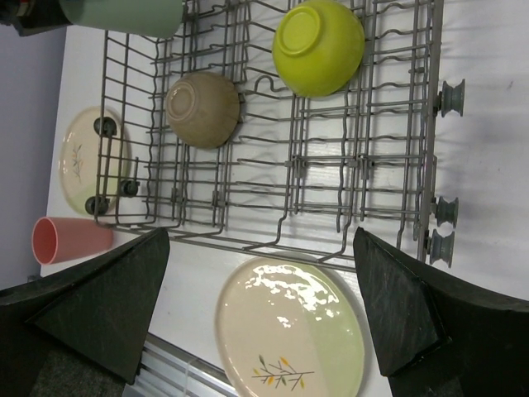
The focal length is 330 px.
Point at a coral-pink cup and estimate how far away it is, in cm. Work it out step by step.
Pixel: (59, 239)
Opposite edges: (72, 218), (72, 259)
Span in pixels = 259 - 218 = 41 px
True span ≈ 6.7 cm
Distance = focal length · true span / span in pixels = 330 · 6.7 / 41 = 53.9 cm
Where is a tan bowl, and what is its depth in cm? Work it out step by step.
Pixel: (202, 107)
Opposite edges: (202, 72), (202, 147)
Span in pixels = 147 - 72 = 75 px
True span ≈ 10.0 cm
Distance = focal length · true span / span in pixels = 330 · 10.0 / 75 = 44.0 cm
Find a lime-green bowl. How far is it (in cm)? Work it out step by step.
Pixel: (318, 39)
Opposite edges: (273, 48), (364, 48)
Span in pixels = 364 - 273 = 91 px
True span ≈ 10.1 cm
Distance = focal length · true span / span in pixels = 330 · 10.1 / 91 = 36.6 cm
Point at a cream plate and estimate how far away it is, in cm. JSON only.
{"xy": [289, 337], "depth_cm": 40.7}
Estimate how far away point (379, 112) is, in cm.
36.1
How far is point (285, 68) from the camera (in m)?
0.367
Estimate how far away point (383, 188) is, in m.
0.359
